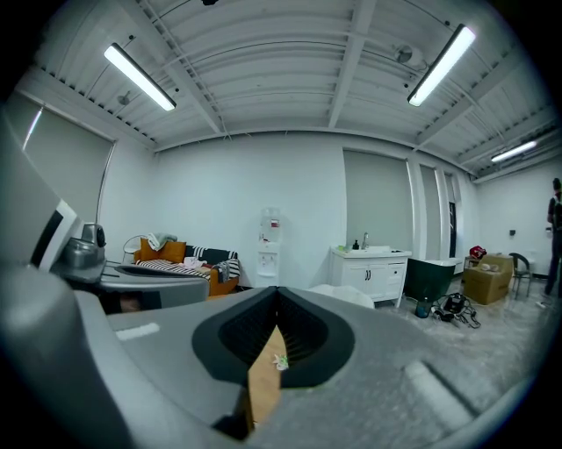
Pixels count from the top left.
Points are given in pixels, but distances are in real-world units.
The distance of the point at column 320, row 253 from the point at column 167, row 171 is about 335 centimeters.
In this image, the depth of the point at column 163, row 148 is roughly 217 centimeters.
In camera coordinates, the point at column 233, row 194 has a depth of 204 centimeters.
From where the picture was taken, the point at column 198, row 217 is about 208 centimeters away.
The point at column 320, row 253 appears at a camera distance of 185 centimeters.
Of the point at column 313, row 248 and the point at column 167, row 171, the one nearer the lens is the point at column 313, row 248.
